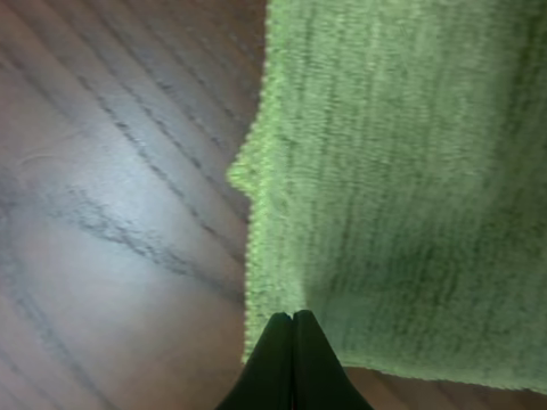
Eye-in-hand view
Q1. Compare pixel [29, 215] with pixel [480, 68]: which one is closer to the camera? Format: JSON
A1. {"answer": "pixel [480, 68]"}

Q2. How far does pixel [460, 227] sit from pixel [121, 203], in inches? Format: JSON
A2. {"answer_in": 3.9}

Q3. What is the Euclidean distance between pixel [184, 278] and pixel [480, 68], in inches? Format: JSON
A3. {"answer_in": 4.0}

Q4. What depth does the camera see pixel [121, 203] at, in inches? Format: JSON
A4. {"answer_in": 4.5}

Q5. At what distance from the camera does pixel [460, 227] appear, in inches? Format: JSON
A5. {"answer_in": 4.0}

